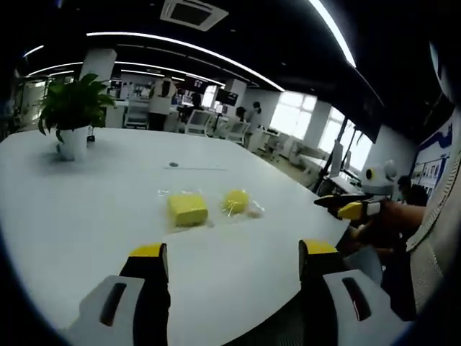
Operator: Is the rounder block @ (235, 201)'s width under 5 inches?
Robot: yes
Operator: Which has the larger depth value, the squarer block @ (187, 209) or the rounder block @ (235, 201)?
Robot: The rounder block is more distant.
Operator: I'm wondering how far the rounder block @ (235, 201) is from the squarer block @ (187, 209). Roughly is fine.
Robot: ~0.15 meters
